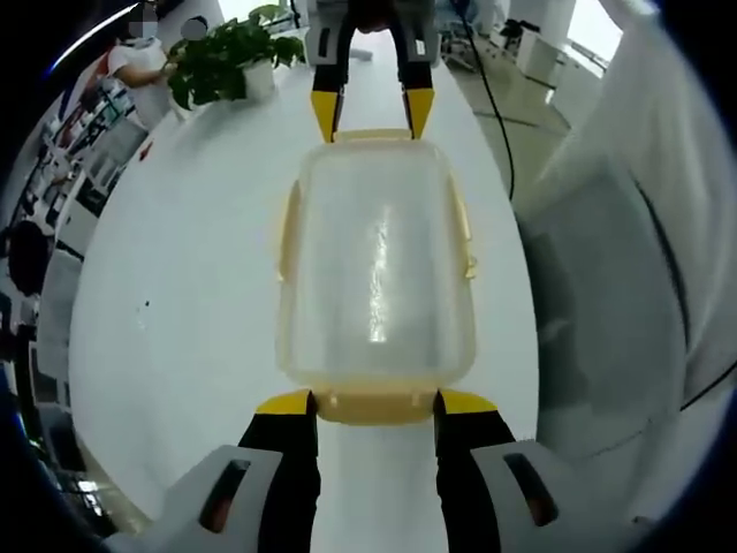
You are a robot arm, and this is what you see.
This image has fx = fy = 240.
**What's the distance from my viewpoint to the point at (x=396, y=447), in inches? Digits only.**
8.4

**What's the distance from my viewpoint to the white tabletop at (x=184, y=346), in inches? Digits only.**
10.2

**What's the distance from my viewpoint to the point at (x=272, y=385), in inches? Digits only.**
9.5

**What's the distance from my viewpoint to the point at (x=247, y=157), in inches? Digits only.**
14.9

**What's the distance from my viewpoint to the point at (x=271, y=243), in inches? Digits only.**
12.0

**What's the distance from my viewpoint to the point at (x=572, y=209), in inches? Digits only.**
8.7

